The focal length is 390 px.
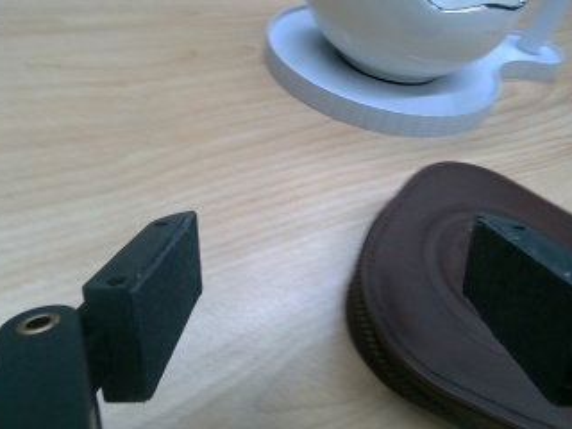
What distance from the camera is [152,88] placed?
0.747ft

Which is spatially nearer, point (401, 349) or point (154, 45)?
point (401, 349)

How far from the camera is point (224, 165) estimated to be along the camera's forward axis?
0.632 feet

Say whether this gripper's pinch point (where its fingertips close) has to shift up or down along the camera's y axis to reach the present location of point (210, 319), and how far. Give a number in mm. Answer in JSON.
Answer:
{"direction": "down", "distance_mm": 30}

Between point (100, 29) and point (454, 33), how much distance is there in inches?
8.90

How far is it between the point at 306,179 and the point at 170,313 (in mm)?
124

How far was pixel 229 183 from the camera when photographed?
0.18 meters

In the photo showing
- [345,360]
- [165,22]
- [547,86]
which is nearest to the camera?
[345,360]

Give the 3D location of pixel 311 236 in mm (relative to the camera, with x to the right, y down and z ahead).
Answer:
(11, 10, 170)

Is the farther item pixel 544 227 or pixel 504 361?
pixel 544 227

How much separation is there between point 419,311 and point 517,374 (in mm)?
33

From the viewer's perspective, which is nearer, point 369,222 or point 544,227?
point 544,227

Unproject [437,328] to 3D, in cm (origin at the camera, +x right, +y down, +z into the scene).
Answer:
(4.7, 3.6, 12.0)

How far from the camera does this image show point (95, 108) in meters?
0.21

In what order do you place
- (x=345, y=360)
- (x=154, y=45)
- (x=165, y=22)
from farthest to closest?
(x=165, y=22)
(x=154, y=45)
(x=345, y=360)

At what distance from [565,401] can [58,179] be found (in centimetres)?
18.9

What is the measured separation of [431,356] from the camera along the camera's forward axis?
11.4cm

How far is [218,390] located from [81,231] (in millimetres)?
84

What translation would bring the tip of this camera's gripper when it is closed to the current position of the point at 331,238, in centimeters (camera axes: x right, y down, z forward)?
(0.7, 0.3, 5.7)

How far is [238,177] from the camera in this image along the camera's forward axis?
0.618 feet

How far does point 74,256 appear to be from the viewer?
0.484 ft

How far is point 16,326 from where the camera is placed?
0.203 feet

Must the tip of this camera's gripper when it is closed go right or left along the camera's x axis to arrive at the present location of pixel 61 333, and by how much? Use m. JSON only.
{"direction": "left", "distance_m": 0.047}

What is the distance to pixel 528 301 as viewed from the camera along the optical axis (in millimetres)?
75

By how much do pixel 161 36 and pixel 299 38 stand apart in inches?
3.76

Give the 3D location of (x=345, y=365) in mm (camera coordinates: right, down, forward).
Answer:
(21, 52, 133)

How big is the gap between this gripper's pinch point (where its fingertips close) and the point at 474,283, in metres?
0.04
